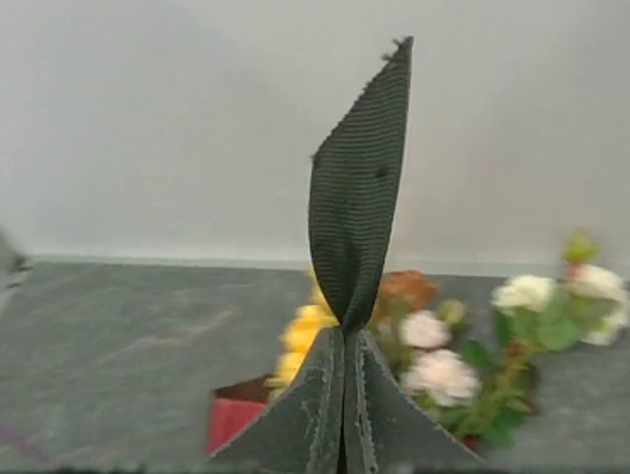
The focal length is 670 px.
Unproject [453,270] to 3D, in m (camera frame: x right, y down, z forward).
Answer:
(0.162, 0.039, 0.767)

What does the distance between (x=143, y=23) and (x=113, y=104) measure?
0.401 feet

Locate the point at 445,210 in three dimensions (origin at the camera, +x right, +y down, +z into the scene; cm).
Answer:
(14.4, -2.9, 72.9)

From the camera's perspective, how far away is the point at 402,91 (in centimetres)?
13.9

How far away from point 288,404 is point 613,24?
0.538 meters

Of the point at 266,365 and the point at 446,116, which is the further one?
the point at 266,365

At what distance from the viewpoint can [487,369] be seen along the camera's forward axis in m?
0.645

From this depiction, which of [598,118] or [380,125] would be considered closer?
[380,125]

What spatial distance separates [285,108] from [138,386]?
359mm

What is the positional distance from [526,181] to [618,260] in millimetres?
149

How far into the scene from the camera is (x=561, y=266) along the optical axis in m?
0.735

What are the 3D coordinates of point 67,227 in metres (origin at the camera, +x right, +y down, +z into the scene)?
(-0.340, -0.012, 0.935)

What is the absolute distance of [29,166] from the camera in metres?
0.860

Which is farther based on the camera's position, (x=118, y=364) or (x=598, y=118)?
(x=118, y=364)

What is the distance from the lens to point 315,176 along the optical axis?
0.482 ft

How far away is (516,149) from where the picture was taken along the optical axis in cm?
64.6

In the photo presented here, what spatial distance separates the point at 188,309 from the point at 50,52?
0.331 meters

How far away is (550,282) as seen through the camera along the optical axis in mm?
653

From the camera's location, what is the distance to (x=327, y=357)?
0.123m

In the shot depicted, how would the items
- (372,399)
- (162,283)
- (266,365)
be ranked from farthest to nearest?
(162,283) > (266,365) > (372,399)

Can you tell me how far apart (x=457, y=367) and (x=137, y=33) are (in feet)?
1.469

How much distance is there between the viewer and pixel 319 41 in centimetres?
61.9

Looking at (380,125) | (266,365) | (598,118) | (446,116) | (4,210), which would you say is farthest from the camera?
(4,210)
